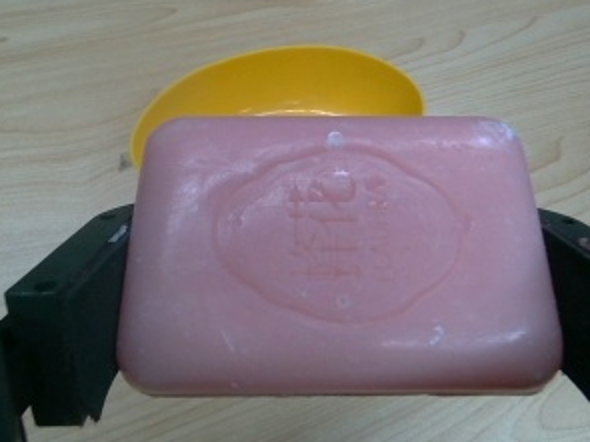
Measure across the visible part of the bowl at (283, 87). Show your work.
Actual span ~ 11.9 cm
Edge pixels: (138, 121), (401, 70)
Span in pixels = sqrt((401 - 138)**2 + (121 - 70)**2) = 268 px
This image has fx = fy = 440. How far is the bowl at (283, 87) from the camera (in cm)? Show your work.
Depth = focal length * actual span / span in pixels = 440 * 11.9 / 268 = 19.5 cm
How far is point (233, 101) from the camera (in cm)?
20.7
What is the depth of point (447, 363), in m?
0.071
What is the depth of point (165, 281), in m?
0.075
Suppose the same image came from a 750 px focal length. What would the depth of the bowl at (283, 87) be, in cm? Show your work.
Depth = focal length * actual span / span in pixels = 750 * 11.9 / 268 = 33.3 cm
